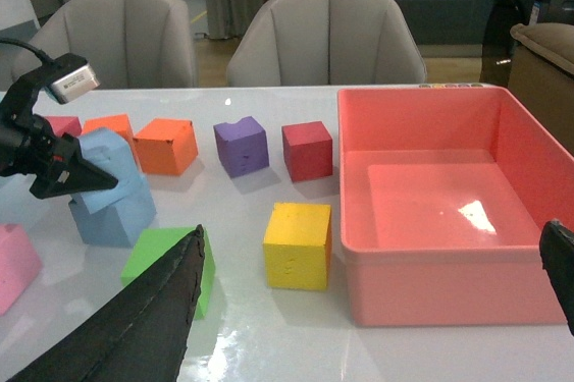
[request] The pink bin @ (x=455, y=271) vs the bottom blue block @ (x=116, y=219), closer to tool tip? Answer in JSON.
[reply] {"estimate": "pink bin"}
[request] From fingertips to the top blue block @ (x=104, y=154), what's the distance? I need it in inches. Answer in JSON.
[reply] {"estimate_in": 15.4}
